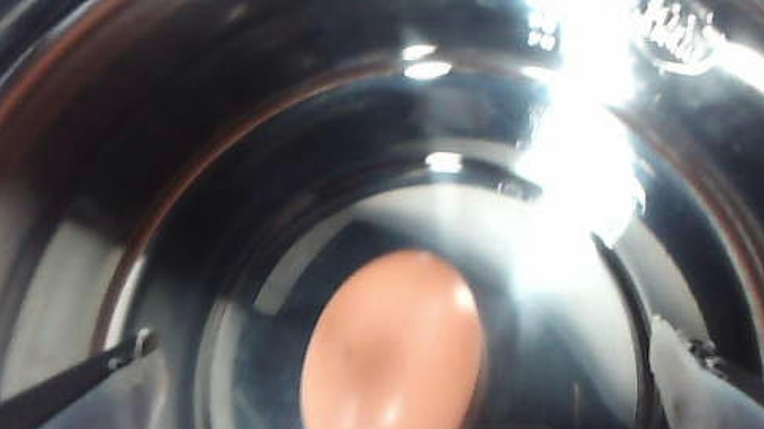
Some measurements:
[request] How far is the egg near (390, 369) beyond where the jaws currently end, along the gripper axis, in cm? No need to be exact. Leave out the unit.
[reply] 3
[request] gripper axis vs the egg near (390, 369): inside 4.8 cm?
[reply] Yes.
